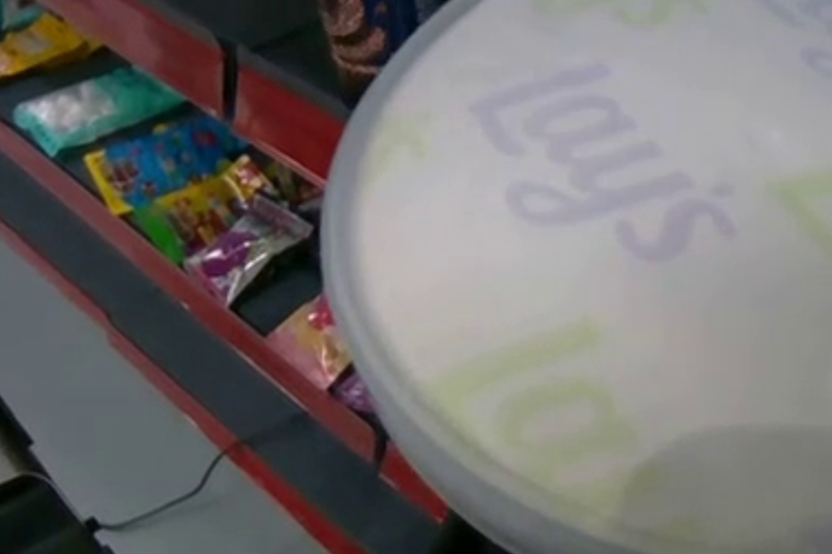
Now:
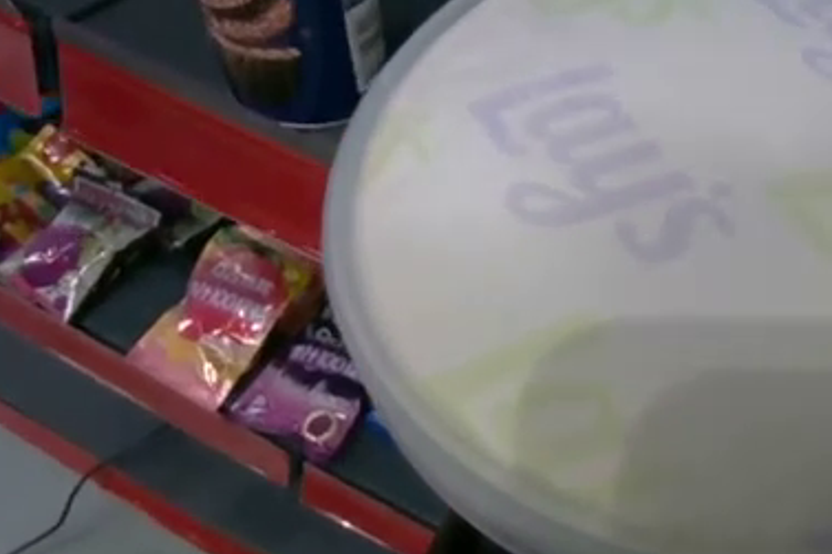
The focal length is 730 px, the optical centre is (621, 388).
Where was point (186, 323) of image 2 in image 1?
[315, 315]
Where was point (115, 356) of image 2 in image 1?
[258, 338]
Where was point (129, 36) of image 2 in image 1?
[286, 63]
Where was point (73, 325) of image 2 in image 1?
[232, 310]
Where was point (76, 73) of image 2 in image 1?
[247, 88]
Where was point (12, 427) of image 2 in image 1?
[177, 403]
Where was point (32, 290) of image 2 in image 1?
[207, 279]
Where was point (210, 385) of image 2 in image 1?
[325, 368]
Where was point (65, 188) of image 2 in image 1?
[246, 203]
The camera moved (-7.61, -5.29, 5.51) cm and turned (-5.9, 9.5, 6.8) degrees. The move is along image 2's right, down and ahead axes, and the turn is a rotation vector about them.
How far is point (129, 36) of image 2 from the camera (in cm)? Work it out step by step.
Match in image 1: (286, 63)
Lens distortion: small
With the camera's turn undone = (286, 63) rotated by (5.9, -9.5, -6.8) degrees = (53, -15)
Parallax in x = 53 - 129 = -76 px
Pixels from centre = 53 - 621 = -568 px
Depth = (focal length * move right - pixels from centre * move ahead) / parallax = (730 * (-7.61) - (-568) * 5.51) / (-76) = (-5555.3 - (-3129.68)) / (-76) = -2425.62 / (-76) = 31.9 cm
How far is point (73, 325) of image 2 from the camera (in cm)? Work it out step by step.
Match in image 1: (232, 310)
Lens distortion: small
With the camera's turn undone = (232, 310) rotated by (5.9, -9.5, -6.8) degrees = (40, 280)
Parallax in y = 280 - 325 = -45 px
Pixels from centre = 280 - 388 = -108 px
Depth = (focal length * move down - pixels from centre * move ahead) / parallax = (730 * (-5.29) - (-108) * 5.51) / (-45) = (-3861.7 - (-595.08)) / (-45) = -3266.62 / (-45) = 72.6 cm
